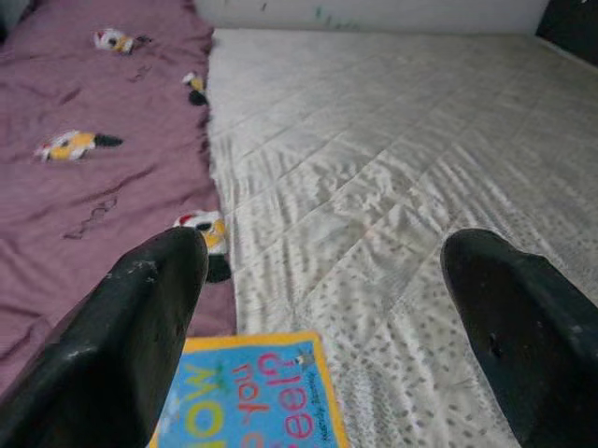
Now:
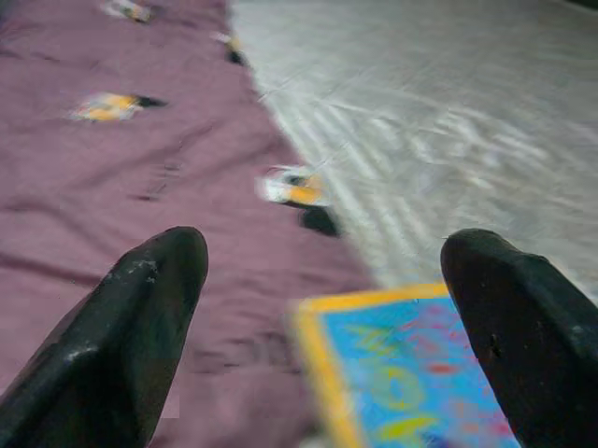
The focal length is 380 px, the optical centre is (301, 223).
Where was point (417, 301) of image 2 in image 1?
[257, 346]
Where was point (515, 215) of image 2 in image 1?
[388, 271]
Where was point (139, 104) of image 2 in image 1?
[94, 141]
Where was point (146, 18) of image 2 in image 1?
[127, 50]
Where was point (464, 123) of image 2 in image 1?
[385, 174]
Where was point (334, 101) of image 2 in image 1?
[274, 145]
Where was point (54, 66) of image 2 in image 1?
[34, 98]
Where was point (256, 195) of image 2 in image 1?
hidden
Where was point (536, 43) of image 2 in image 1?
[496, 89]
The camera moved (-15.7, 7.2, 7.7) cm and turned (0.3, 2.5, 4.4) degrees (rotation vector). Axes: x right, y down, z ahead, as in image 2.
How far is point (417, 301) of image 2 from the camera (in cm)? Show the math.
In image 1: (257, 346)
Lens distortion: small
With the camera's turn undone = (257, 346) rotated by (-0.3, -2.5, -4.4) degrees = (250, 353)
Disparity in x = 250 - 417 = -167 px
Pixels from centre = 250 - 301 = -51 px
Depth = (focal length · move right - pixels from centre · move ahead) / disparity = (380 · (-15.7) - (-51) · 7.7) / (-167) = (-5966 - (-392.7)) / (-167) = -5573.3 / (-167) = 33.4 cm
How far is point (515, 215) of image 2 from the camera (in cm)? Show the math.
In image 1: (388, 271)
Lens distortion: small
With the camera's turn undone = (388, 271) rotated by (-0.3, -2.5, -4.4) degrees = (374, 266)
Disparity in x = 374 - 515 = -141 px
Pixels from centre = 374 - 301 = 73 px
Depth = (focal length · move right - pixels from centre · move ahead) / disparity = (380 · (-15.7) - 73 · 7.7) / (-141) = (-5966 - 562.1) / (-141) = -6528.1 / (-141) = 46.3 cm
